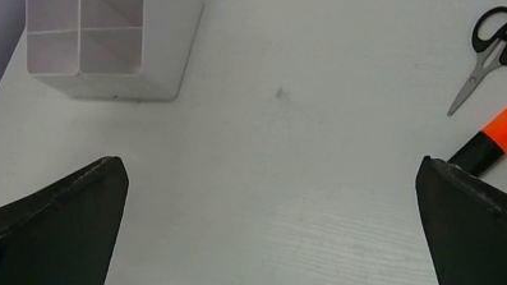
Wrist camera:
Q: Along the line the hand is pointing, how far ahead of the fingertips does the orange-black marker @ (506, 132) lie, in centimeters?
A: 16.9
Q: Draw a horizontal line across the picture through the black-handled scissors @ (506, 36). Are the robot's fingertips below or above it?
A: below
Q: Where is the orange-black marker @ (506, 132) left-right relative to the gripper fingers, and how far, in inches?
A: right: 7.7
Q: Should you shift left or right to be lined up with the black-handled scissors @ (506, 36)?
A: right
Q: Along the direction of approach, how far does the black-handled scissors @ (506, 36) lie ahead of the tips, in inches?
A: 10.4
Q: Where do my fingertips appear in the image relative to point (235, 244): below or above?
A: above
